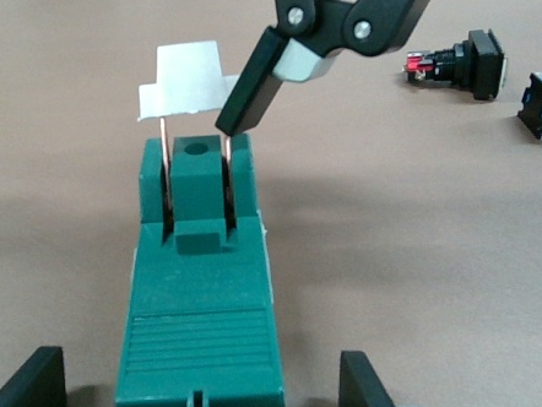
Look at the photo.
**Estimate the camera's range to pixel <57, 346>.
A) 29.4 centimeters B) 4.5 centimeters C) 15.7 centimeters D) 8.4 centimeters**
C

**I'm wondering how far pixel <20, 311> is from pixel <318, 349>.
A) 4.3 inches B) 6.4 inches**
A

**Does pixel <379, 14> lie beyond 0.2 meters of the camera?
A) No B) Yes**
A

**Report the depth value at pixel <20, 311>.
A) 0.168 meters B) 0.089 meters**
A

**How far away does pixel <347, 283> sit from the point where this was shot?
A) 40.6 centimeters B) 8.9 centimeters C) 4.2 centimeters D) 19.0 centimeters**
D

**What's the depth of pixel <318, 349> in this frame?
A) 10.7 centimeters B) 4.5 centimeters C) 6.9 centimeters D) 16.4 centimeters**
D

